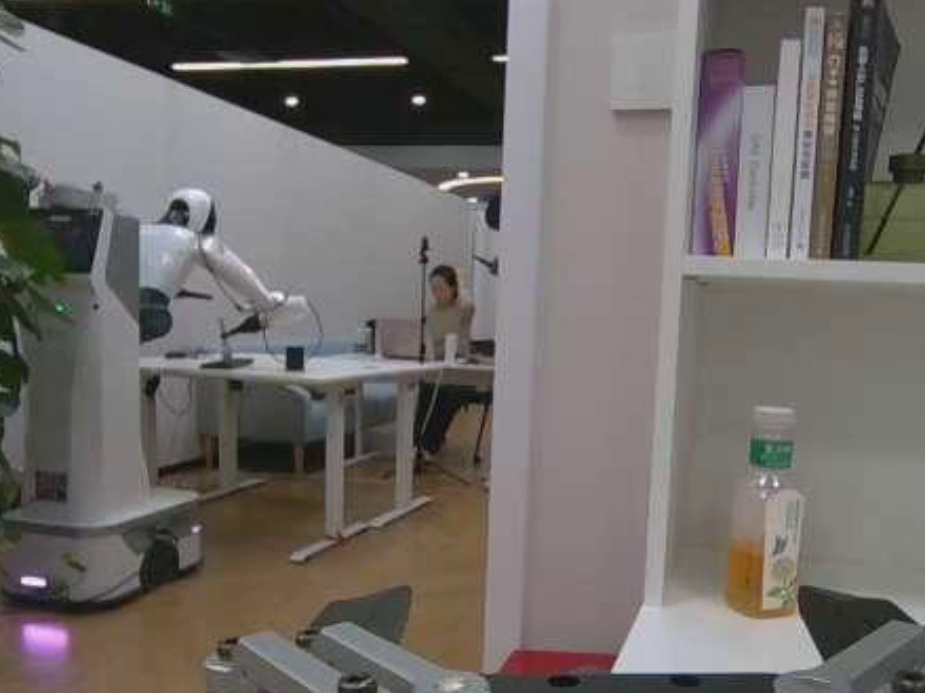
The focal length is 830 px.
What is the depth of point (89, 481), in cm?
264.1
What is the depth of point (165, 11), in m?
6.596
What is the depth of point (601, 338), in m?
1.068
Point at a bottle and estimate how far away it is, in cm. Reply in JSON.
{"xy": [768, 506], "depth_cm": 78.8}
